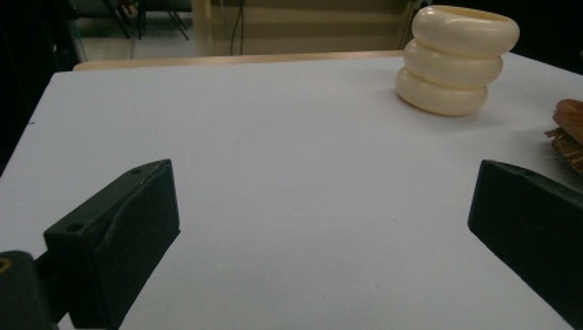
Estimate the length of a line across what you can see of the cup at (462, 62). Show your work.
Actual span ≈ 9.9 cm
Edges: (405, 45), (498, 73)
Span in the image = √((498 - 405)² + (73 - 45)²) = 97 px
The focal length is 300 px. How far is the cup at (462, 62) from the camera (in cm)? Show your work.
Depth = focal length · actual span / span in the image = 300 · 9.9 / 97 = 30.6 cm
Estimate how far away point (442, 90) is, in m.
0.318
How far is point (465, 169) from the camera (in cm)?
25.3
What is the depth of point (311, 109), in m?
0.321
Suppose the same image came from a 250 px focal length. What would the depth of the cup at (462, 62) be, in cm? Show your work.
Depth = focal length · actual span / span in the image = 250 · 9.9 / 97 = 25.5 cm
